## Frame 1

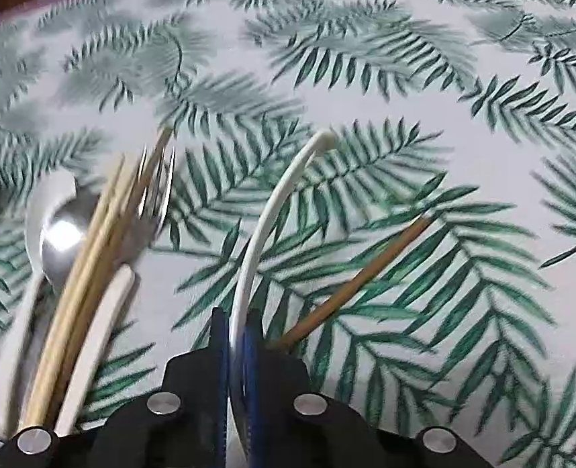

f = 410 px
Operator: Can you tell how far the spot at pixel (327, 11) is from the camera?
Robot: Approx. 34.7cm
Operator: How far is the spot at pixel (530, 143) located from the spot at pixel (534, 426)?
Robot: Approx. 15.8cm
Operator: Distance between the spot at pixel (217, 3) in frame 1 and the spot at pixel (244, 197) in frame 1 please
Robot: Approx. 31.2cm
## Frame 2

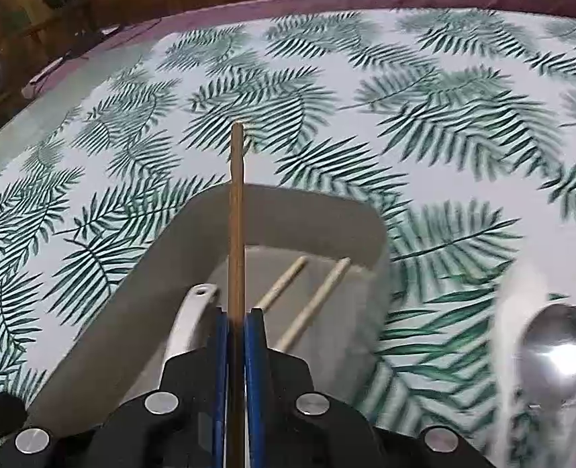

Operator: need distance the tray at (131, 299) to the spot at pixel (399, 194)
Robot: Approx. 18.6cm
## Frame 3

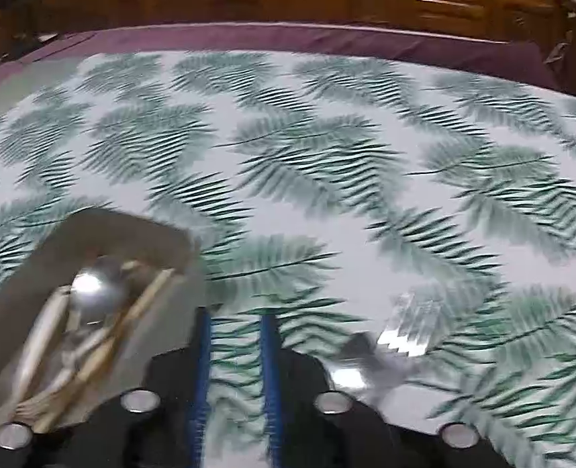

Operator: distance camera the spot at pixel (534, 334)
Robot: Approx. 24.5cm
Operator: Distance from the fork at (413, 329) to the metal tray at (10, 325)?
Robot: Approx. 27.8cm
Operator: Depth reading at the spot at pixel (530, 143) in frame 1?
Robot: Approx. 20.9cm
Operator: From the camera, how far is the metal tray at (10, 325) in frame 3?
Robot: Approx. 24.0cm
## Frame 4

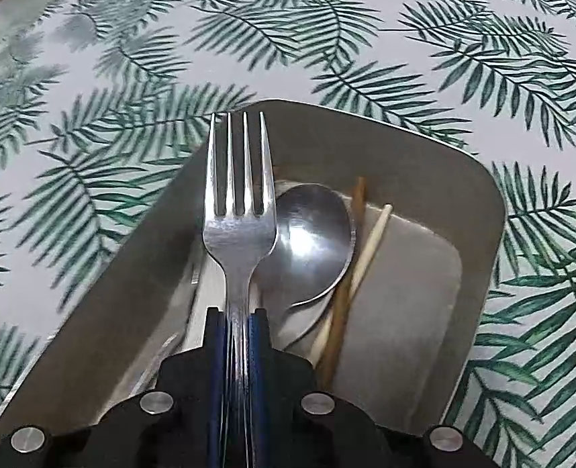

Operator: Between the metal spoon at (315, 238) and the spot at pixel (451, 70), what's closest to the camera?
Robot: The metal spoon at (315, 238)
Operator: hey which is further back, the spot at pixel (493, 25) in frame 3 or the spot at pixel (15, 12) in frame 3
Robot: The spot at pixel (15, 12) in frame 3
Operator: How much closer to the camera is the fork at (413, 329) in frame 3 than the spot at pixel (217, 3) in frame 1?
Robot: 14.5cm
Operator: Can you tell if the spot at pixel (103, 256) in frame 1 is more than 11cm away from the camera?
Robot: Yes
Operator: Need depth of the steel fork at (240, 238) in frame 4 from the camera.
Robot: Approx. 14.5cm
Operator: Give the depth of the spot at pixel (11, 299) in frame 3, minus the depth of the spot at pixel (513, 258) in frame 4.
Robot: 5.7cm
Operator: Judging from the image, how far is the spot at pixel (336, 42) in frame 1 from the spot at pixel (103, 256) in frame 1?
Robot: Approx. 24.1cm
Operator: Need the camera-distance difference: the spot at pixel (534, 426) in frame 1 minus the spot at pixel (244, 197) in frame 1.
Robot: Approx. -8.8cm
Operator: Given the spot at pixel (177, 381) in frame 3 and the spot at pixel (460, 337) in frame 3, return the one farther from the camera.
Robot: The spot at pixel (460, 337) in frame 3
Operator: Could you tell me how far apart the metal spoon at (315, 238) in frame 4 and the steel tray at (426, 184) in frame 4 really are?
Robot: Approx. 5.5cm
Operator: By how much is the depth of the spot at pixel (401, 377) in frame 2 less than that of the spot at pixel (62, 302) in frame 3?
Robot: 7.3cm
